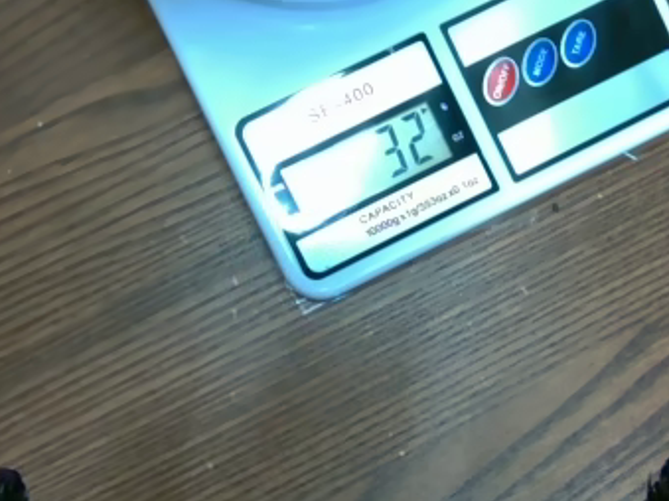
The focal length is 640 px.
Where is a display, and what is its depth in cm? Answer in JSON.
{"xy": [326, 182], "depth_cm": 20.3}
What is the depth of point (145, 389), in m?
0.21
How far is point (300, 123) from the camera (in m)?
0.20
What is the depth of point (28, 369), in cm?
21.3
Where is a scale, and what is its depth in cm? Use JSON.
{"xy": [431, 64], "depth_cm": 20.4}
